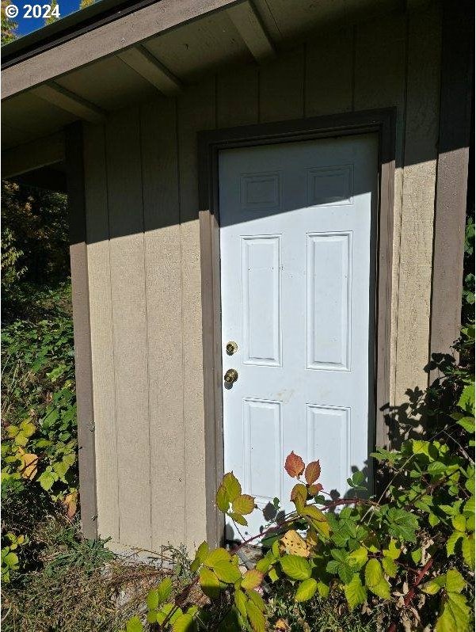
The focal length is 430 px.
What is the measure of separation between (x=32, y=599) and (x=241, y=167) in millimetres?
2456

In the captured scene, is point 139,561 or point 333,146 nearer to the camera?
point 333,146

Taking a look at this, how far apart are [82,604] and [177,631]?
1137 mm

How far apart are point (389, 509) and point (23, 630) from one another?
1.81 metres

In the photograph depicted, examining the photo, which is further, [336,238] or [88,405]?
[88,405]

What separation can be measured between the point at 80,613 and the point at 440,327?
2192mm

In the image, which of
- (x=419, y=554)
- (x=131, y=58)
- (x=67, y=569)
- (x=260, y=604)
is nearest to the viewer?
(x=260, y=604)

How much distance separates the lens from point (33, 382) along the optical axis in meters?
3.54

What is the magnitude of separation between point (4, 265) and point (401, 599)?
771cm

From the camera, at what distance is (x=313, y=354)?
2207 millimetres

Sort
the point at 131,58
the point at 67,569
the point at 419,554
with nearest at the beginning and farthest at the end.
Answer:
the point at 419,554 → the point at 131,58 → the point at 67,569

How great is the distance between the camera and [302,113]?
2.04 meters

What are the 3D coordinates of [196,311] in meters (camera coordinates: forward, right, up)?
(2.31, -0.22, 0.02)

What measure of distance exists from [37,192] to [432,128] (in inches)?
357

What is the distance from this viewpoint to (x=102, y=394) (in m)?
2.58

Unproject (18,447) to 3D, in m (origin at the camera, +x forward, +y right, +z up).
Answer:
(2.57, -1.31, -0.79)

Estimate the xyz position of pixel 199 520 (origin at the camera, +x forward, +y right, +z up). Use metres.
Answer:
(2.41, -0.22, -1.14)

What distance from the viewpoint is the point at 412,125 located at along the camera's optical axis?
6.15ft

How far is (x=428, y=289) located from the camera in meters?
1.93

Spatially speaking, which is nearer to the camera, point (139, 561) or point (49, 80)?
point (49, 80)

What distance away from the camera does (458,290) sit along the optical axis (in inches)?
73.8

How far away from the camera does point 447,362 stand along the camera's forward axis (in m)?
1.89

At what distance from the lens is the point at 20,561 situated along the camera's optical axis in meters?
2.44
